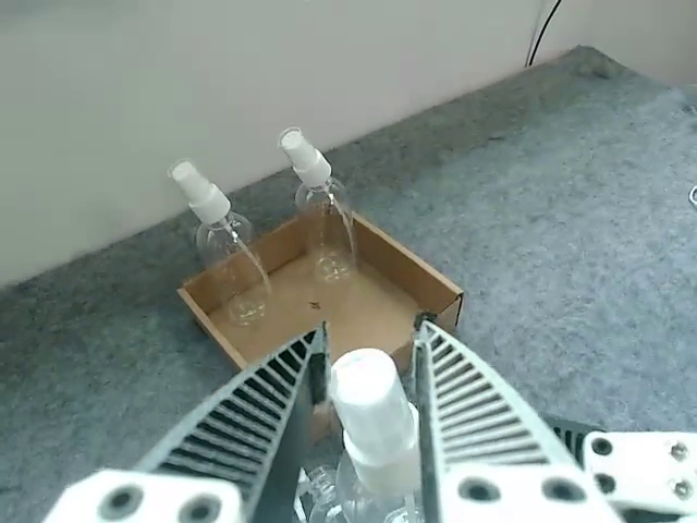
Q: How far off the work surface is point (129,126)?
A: 10.1 cm
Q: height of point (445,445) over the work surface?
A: 23.5 cm
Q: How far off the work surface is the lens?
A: 32.0 cm
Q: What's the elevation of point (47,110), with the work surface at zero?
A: 13.6 cm
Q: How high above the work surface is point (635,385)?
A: 0.0 cm
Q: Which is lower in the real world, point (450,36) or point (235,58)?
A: point (450,36)
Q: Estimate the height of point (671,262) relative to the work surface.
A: 0.0 cm
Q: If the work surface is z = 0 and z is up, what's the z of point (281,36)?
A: 13.4 cm
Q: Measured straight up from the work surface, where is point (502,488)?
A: 24.3 cm
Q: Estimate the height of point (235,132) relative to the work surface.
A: 6.1 cm
